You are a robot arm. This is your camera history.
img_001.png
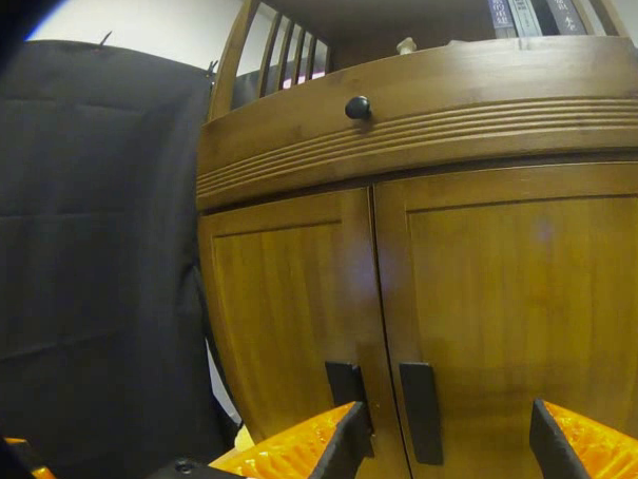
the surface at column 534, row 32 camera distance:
12.5 inches.
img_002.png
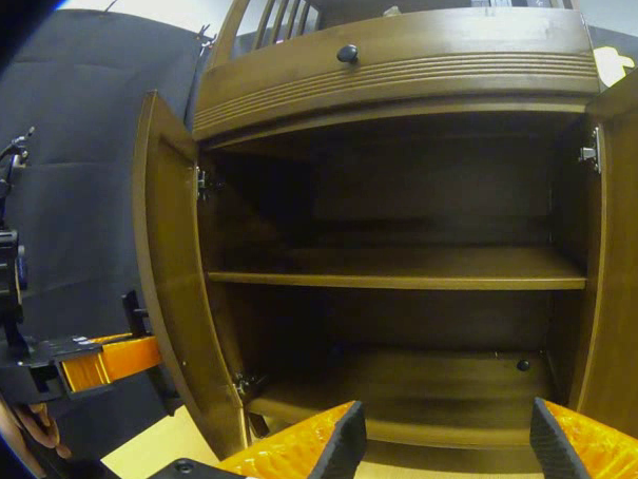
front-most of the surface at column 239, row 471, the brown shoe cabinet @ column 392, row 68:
The surface at column 239, row 471.
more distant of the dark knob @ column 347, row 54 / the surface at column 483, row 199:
The surface at column 483, row 199.
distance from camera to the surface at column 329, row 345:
32.0 inches.
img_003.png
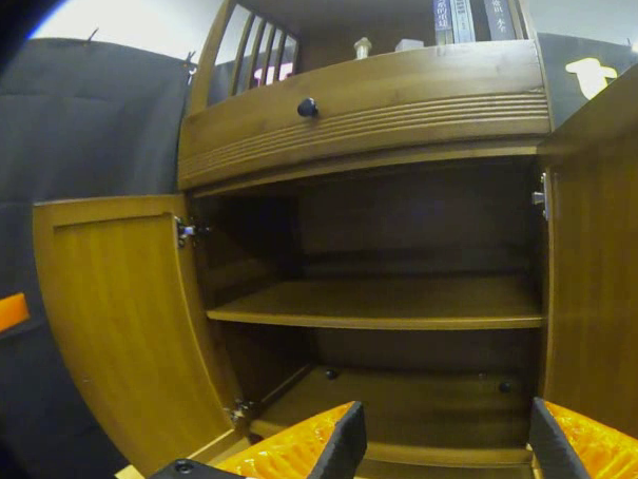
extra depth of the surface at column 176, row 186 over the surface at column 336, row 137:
5.9 inches.
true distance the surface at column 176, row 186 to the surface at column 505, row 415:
29.6 inches.
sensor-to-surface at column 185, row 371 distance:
20.4 inches.
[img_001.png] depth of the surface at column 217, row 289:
18.3 inches.
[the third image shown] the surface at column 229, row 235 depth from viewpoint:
25.6 inches.
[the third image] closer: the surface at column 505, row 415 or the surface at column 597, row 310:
The surface at column 597, row 310.
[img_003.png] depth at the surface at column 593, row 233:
6.7 inches.
